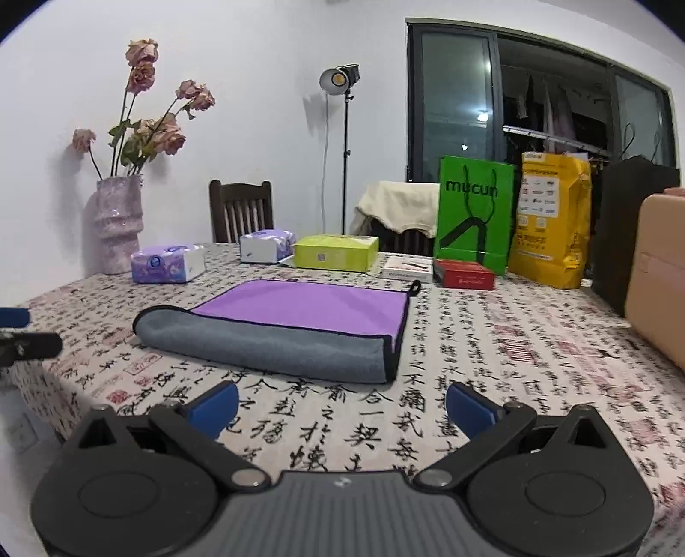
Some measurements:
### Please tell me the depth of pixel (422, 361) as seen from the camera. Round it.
It's 32 cm away.

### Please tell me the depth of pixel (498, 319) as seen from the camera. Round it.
It's 44 cm away.

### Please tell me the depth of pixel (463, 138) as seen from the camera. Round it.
It's 196 cm away.

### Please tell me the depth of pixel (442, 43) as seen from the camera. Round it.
It's 169 cm away.

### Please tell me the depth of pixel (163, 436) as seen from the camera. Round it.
It's 7 cm away.

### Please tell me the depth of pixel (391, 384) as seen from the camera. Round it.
It's 28 cm away.

